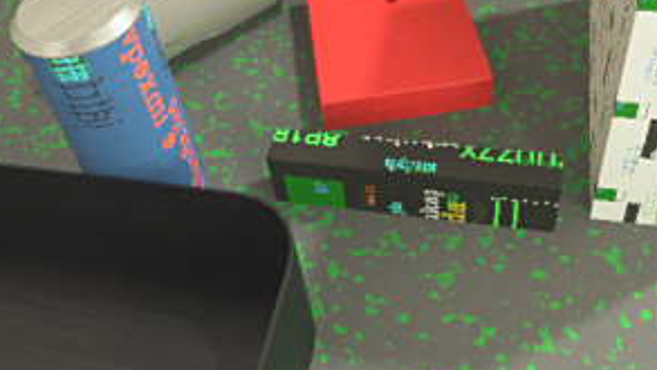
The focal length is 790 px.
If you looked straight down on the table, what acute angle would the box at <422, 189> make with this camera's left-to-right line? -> about 12°
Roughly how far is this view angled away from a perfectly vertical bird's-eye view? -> about 38°
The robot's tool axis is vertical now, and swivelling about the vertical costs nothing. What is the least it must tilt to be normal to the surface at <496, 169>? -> about 2°
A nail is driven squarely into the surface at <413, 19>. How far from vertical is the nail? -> about 0°
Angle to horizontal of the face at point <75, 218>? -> about 90°
